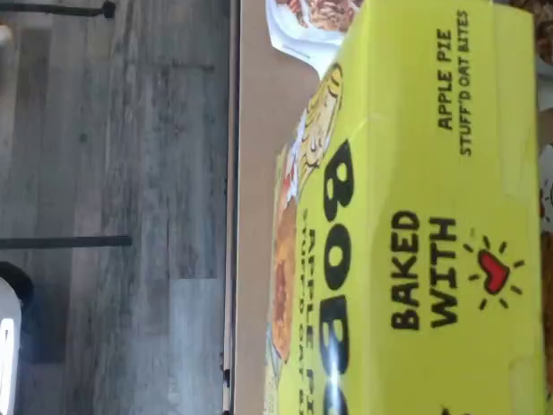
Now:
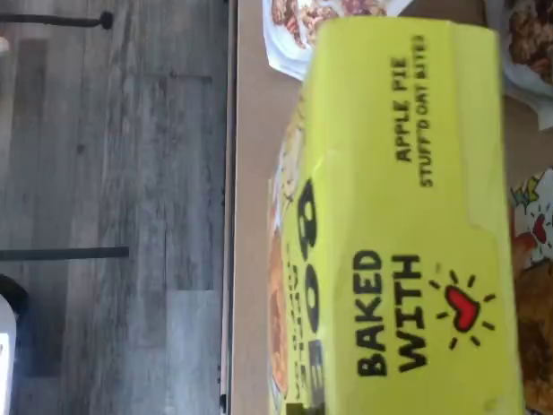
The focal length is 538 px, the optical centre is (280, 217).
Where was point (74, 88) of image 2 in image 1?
[77, 77]
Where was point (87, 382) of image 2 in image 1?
[91, 368]
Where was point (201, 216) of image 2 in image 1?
[203, 205]
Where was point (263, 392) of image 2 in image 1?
[266, 365]
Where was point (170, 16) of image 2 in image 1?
[172, 5]
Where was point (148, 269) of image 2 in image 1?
[151, 257]
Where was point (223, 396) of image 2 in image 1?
[227, 371]
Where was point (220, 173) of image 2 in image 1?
[223, 162]
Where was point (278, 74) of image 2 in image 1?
[280, 55]
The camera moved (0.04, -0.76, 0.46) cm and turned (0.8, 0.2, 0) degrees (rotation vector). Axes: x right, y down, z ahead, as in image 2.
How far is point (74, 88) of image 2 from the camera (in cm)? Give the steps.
Same point in image 1: (77, 77)
Lens distortion: small
Without the rotation = (77, 77) rotated by (-0.8, -0.2, 0) degrees = (76, 85)
Parallax in y = 85 - 88 = -3 px, too small to triangulate
Depth by eye ≈ 105.1 cm
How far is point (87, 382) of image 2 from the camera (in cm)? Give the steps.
Same point in image 1: (91, 368)
Lens distortion: small
Without the rotation = (91, 368) rotated by (-0.8, -0.2, 0) degrees = (88, 376)
Parallax in y = 376 - 382 = -6 px, too small to triangulate
Depth by eye ≈ 92.9 cm
